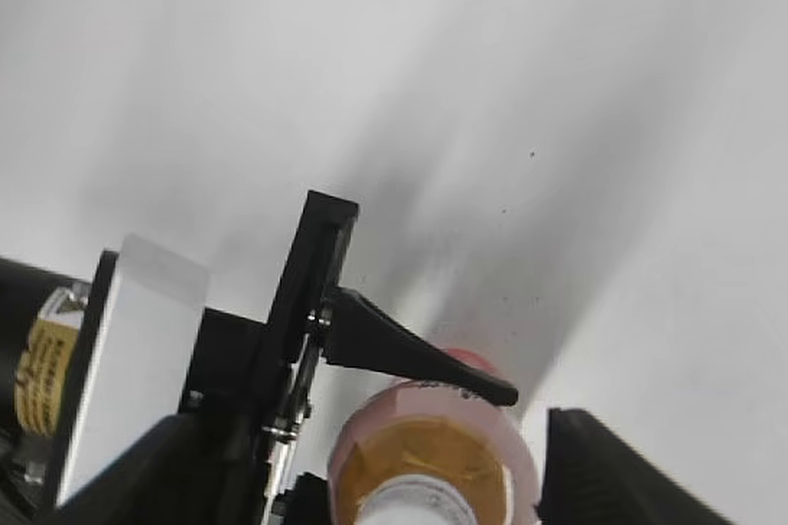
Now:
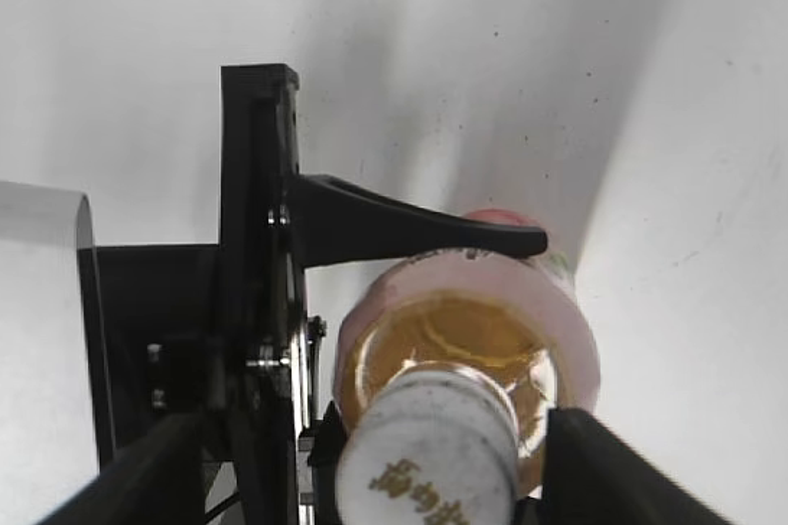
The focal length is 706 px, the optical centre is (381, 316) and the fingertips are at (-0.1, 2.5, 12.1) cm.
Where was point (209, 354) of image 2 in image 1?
[237, 412]
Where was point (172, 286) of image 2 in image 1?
[220, 348]
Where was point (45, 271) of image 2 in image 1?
[173, 324]
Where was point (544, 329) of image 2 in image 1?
[508, 467]
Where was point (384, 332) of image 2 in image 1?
[389, 437]
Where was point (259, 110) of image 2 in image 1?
[326, 230]
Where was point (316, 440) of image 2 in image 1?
[288, 507]
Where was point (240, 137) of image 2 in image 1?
[306, 246]
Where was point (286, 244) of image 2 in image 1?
[321, 340]
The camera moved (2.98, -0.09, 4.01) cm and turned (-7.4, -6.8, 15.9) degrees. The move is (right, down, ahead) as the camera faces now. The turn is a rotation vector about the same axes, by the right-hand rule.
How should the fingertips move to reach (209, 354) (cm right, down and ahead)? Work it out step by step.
In image 1: (237, 412)
Lens distortion: small
Without the rotation = (237, 412) rotated by (7.4, 6.8, -15.9) degrees = (341, 344)
Shift in x = 341 - 209 = 132 px
Pixels from centre = 341 - 381 = -40 px
Depth = (focal length * move right - pixels from centre * move ahead) / shift = (706 * 2.98 - (-40) * 4.01) / 132 = (2103.88 - (-160.4)) / 132 = 2264.28 / 132 = 17.2 cm
Right of the camera = (x - centre x) * depth / focal length = (209 - 381) * 17.2 / 706 = -4.2 cm
Down from the camera = (y - centre y) * depth / focal length = (354 - 316) * 17.2 / 706 = 0.9 cm
Offset = (right, down, depth) - fingertips = (-4.2, 0.9, 17.2) - (-0.1, 2.5, 12.1) = (-4.1, -1.6, 5.1) cm
Would the fingertips close on that exact spot? no
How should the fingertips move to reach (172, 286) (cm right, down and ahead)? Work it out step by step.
In image 1: (220, 348)
Lens distortion: small
Without the rotation = (220, 348) rotated by (7.4, 6.8, -15.9) degrees = (307, 289)
Shift in x = 307 - 172 = 135 px
Pixels from centre = 307 - 381 = -74 px
Depth = (focal length * move right - pixels from centre * move ahead) / shift = (706 * 2.98 - (-74) * 4.01) / 135 = (2103.88 - (-296.74)) / 135 = 2400.62 / 135 = 17.8 cm
Right of the camera = (x - centre x) * depth / focal length = (172 - 381) * 17.8 / 706 = -5.3 cm
Down from the camera = (y - centre y) * depth / focal length = (286 - 316) * 17.8 / 706 = -0.8 cm
Offset = (right, down, depth) - fingertips = (-5.3, -0.8, 17.8) - (-0.1, 2.5, 12.1) = (-5.2, -3.3, 5.7) cm
Would the fingertips close on that exact spot? no
